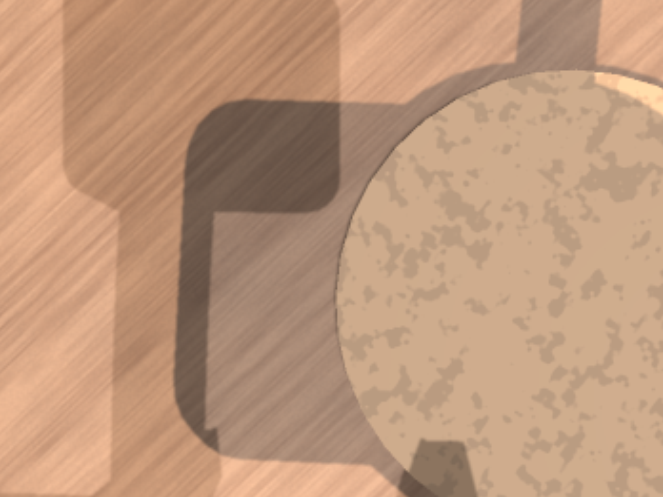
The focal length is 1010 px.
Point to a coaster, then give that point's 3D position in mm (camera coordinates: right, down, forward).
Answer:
[572, 303], at (46, 11, 191)

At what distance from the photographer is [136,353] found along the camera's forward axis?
208mm

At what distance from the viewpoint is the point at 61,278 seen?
210mm

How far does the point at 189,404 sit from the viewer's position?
20.6 cm

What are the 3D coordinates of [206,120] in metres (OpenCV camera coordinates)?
(-0.025, -0.026, 0.206)

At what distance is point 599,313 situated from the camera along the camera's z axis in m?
0.190

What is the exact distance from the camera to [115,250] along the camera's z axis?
208 mm

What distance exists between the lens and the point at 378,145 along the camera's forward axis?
201mm

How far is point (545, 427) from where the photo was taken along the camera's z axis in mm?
191

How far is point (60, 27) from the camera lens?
0.211 metres
